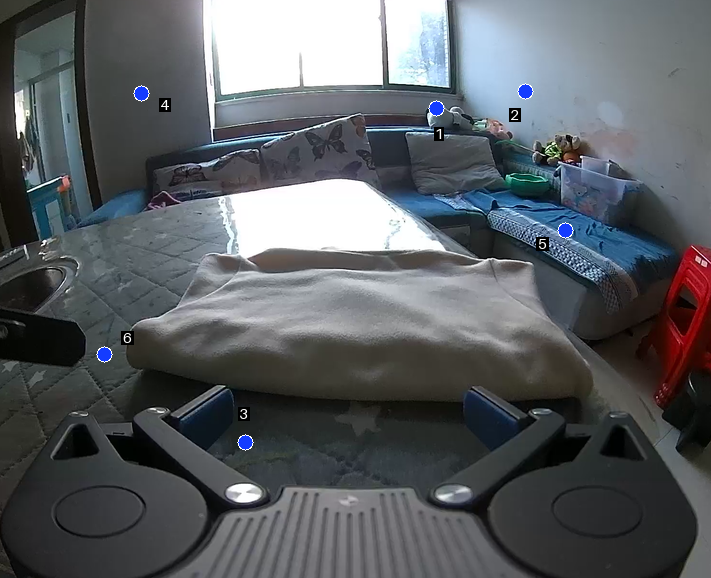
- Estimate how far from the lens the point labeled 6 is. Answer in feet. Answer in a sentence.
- Seen from the camera, the point labeled 6 lies at a depth of 0.7 feet.
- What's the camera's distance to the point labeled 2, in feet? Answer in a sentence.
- Relative to the camera, the point labeled 2 sits at a depth of 6.8 feet.
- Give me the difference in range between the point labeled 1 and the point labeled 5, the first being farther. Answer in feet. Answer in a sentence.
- The depth gap between the point labeled 5 and the farther point labeled 1 is 2.5 feet.
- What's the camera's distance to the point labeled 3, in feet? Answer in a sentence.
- From the lens, the point labeled 3 is about 0.5 feet away.
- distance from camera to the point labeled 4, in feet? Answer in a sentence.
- By my estimate, the point labeled 4 is 5.2 feet from the camera.
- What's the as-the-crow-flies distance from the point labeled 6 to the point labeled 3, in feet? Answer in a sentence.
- The distance of the point labeled 6 from the point labeled 3 is about 0.5 feet.
